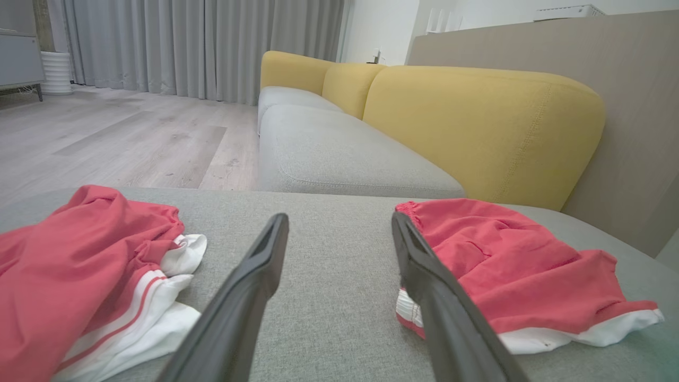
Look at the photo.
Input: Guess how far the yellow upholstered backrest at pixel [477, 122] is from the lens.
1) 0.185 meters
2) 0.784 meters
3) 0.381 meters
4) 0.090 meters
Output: 2) 0.784 meters
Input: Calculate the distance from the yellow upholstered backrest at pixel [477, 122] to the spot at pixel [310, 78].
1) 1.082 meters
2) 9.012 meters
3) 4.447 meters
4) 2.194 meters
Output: 4) 2.194 meters
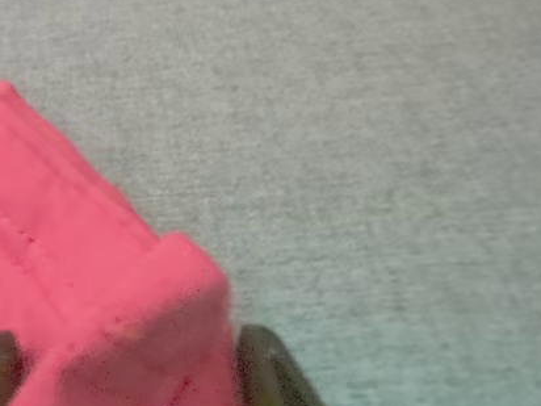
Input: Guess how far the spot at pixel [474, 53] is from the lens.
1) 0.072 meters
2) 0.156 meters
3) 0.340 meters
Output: 2) 0.156 meters
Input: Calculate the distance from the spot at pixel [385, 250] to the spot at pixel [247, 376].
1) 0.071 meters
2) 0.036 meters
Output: 2) 0.036 meters
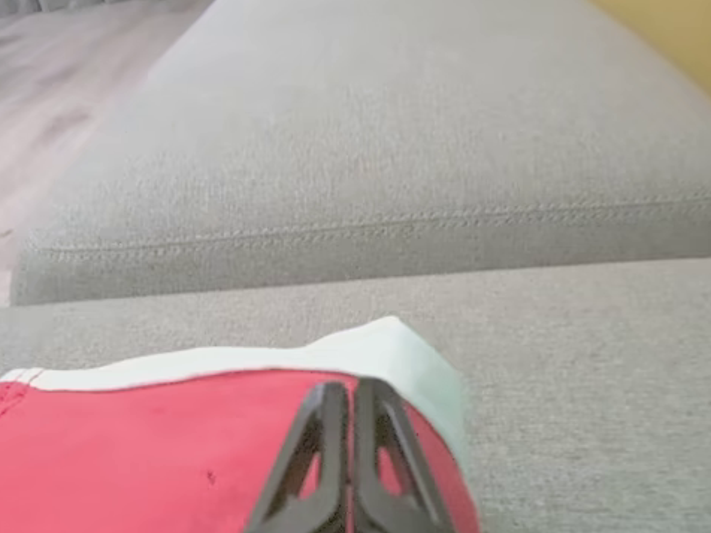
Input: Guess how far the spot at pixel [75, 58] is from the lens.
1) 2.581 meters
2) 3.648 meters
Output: 1) 2.581 meters
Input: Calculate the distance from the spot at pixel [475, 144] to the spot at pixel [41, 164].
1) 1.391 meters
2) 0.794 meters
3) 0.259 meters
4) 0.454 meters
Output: 1) 1.391 meters
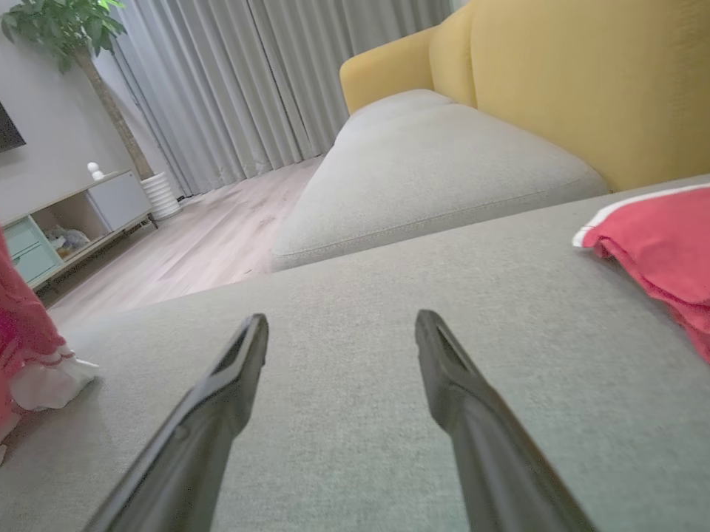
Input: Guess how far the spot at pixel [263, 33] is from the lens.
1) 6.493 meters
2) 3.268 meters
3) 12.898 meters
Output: 2) 3.268 meters
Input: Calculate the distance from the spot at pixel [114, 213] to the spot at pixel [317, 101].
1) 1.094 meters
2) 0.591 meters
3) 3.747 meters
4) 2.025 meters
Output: 4) 2.025 meters
